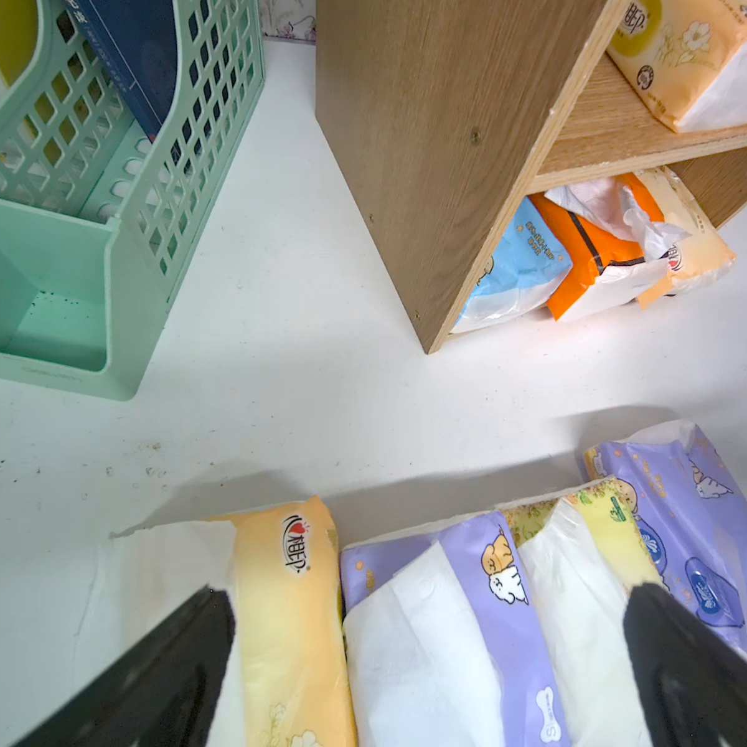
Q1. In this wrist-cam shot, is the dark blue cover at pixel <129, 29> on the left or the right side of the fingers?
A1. Left

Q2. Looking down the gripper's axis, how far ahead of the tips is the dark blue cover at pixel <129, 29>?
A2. 27.9cm

